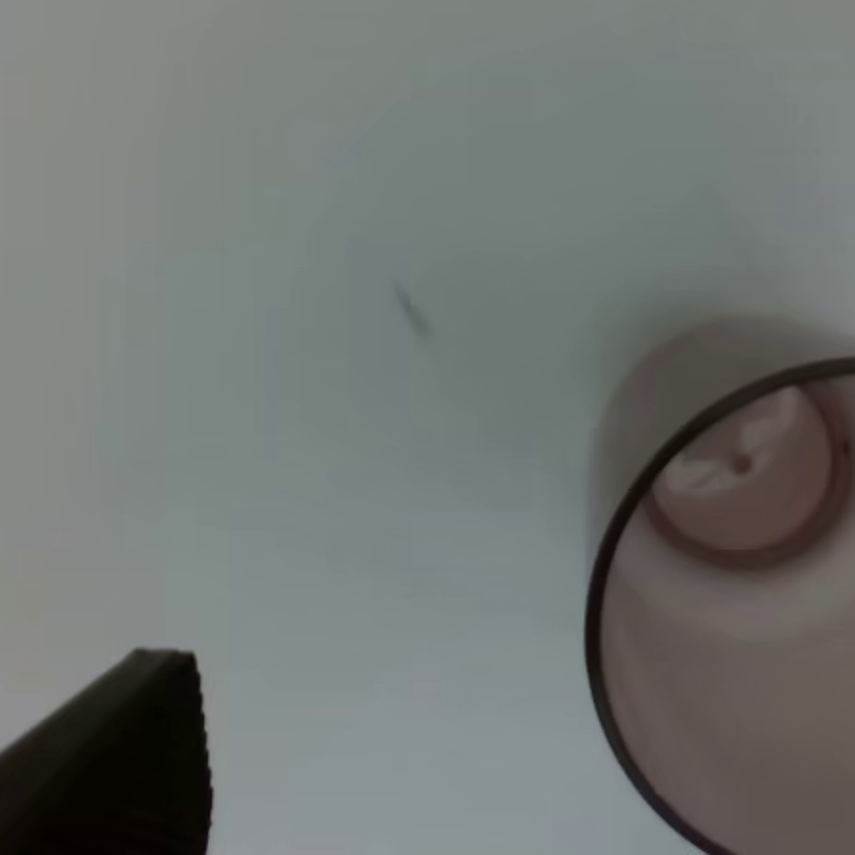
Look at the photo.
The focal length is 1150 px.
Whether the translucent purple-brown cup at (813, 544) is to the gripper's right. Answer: yep
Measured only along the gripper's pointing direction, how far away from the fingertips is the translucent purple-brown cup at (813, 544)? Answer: 10.8 centimeters in the pointing direction.
